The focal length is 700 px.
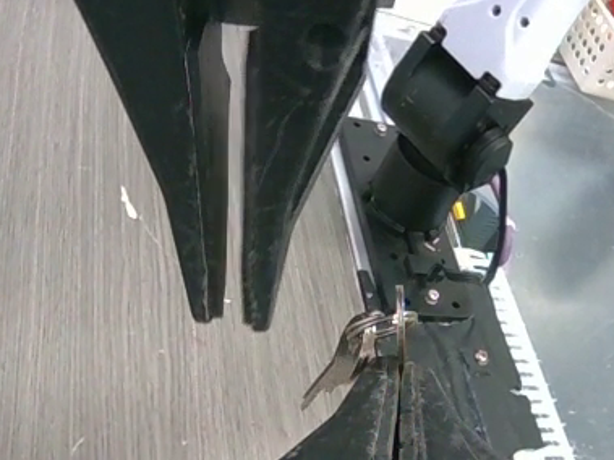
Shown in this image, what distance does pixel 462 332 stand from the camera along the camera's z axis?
484 mm

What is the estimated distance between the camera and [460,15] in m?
0.425

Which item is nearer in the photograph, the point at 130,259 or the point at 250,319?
the point at 250,319

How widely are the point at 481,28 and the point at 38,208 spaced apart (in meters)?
0.285

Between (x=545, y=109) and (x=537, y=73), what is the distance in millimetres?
342

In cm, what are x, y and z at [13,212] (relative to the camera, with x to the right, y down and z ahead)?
(-16.8, -0.9, 43.8)

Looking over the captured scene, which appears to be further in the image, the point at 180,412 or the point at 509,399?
the point at 509,399

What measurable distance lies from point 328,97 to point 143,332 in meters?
0.299

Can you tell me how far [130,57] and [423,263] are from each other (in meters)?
0.386

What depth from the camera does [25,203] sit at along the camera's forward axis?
0.444 meters

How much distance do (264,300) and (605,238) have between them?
53.6 cm

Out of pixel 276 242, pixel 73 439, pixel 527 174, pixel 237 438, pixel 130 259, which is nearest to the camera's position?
pixel 276 242

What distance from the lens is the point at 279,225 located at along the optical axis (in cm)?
15.8

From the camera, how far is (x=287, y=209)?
15.5cm

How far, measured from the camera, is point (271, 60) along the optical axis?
135mm

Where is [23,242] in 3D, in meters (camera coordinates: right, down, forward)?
(-0.159, 0.008, 0.426)

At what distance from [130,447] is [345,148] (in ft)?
0.979

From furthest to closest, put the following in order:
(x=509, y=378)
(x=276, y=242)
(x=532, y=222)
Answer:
(x=532, y=222) → (x=509, y=378) → (x=276, y=242)

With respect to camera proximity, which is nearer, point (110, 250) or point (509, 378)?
point (110, 250)

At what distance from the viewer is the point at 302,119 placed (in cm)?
14.2

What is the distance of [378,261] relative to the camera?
0.495m

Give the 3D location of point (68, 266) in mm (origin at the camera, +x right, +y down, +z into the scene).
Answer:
(-134, 22, 424)

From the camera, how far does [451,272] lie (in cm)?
50.9
